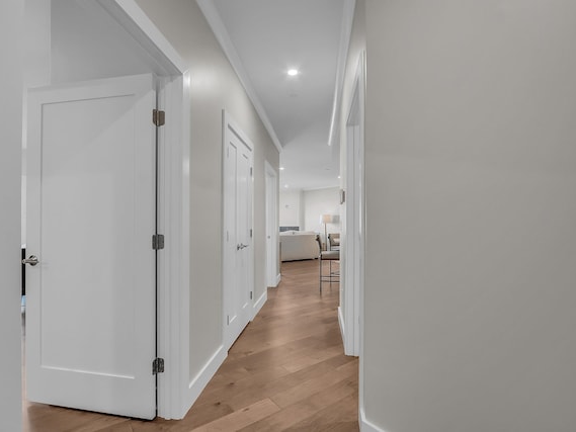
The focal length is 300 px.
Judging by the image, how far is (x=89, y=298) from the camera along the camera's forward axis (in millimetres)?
1702

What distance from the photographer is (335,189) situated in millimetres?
12416

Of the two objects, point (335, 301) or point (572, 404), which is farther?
point (335, 301)

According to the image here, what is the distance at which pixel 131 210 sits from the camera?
1659mm

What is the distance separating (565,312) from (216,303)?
196cm

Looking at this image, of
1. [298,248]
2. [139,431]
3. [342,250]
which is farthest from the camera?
[298,248]

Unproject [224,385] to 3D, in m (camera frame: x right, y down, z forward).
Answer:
(-0.44, 1.17, 2.04)

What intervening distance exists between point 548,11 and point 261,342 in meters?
2.80

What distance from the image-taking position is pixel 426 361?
1.31 m

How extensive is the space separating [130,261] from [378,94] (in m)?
1.58

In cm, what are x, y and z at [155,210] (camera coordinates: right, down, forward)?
(-75, -3, 167)

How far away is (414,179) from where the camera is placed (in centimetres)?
134

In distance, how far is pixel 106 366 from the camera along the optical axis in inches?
66.7

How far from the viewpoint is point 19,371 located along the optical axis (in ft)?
2.62

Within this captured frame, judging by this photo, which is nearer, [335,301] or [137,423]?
[137,423]

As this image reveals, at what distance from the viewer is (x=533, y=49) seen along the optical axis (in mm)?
1024

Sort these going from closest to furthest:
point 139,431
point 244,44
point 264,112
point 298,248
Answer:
point 139,431
point 244,44
point 264,112
point 298,248

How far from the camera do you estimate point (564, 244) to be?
0.98 metres

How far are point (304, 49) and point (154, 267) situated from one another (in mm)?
2138

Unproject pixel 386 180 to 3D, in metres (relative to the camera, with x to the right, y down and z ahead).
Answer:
(0.46, -0.17, 1.43)

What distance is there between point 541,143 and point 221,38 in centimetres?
217

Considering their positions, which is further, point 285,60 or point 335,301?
point 335,301

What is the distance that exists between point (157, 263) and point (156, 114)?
0.84 m
